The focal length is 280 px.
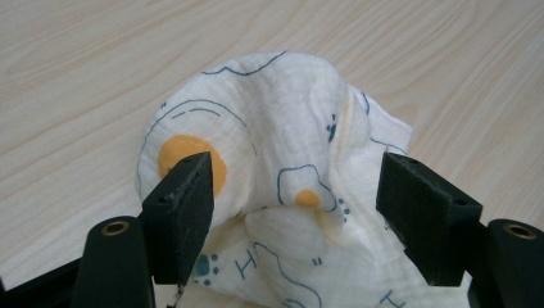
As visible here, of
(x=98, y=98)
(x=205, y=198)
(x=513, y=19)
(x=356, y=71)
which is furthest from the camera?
(x=513, y=19)

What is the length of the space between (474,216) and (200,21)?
208mm

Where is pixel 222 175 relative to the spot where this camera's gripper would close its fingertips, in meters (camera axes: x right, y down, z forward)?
(-0.032, 0.002, 0.015)

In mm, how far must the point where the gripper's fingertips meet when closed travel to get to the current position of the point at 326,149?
19

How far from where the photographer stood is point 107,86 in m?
0.17

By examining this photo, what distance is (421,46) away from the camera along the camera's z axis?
225 mm

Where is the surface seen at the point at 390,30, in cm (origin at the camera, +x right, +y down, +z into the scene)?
(9.8, -10.3, 22.9)

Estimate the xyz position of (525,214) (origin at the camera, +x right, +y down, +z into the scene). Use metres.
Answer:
(0.164, 0.039, 0.179)

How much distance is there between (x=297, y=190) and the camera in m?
0.11

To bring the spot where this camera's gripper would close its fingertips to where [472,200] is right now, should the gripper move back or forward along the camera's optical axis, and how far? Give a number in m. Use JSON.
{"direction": "back", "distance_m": 0.045}

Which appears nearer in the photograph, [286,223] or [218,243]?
[286,223]

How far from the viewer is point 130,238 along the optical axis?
62 millimetres

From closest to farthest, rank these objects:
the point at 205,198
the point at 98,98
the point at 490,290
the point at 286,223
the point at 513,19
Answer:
1. the point at 490,290
2. the point at 205,198
3. the point at 286,223
4. the point at 98,98
5. the point at 513,19

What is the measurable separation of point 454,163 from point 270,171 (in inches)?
5.64

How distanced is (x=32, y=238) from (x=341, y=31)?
0.786 ft

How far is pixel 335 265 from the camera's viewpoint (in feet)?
0.36

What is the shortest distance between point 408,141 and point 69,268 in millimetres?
187

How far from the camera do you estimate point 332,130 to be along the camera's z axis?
13.8 centimetres

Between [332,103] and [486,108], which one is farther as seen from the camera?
[486,108]

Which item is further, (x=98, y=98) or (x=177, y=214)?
(x=98, y=98)

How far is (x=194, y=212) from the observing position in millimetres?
81

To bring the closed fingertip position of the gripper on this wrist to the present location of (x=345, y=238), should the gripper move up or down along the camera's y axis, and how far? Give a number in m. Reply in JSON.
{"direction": "down", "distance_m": 0.030}

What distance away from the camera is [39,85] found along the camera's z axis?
0.17 m

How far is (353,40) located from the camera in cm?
21.9

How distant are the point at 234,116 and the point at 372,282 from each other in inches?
3.97

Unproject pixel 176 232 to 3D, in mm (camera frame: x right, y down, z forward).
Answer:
(-24, 19, 69)

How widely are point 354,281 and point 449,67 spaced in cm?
19.4
